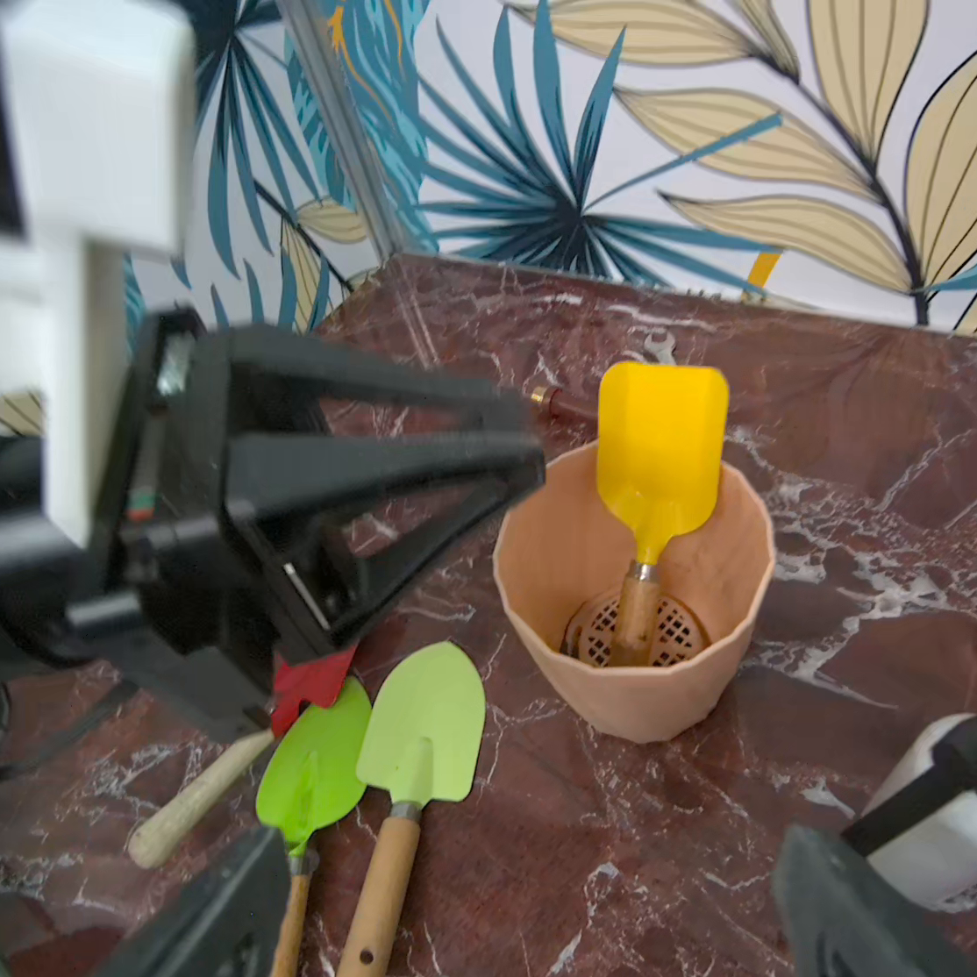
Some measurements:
Tearing strips off a print of this image starting at its bottom, which of the yellow spade located at [659, 403] or the lime-green plastic-headed spade located at [313, 787] is torn away first? Return JSON. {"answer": "the lime-green plastic-headed spade"}
The arm sets a ruler down so it separates the yellow spade located at [659, 403] from the lime-green plastic-headed spade located at [313, 787]. Which side of the ruler is the lime-green plastic-headed spade located at [313, 787] on in the image, right or left? Return JSON. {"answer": "left"}
To shift a zoomed-in viewing window from the yellow spade located at [659, 403] over to the lime-green plastic-headed spade located at [313, 787], would the window move right or left? Return JSON. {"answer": "left"}
